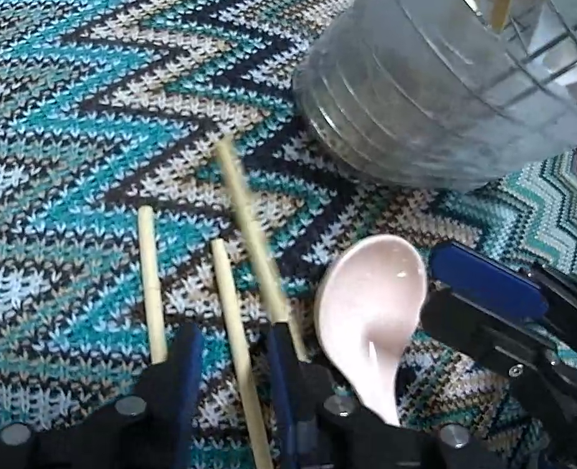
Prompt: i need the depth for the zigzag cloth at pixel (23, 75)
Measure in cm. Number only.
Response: 11.4

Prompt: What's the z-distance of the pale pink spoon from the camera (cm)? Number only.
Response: 13.9

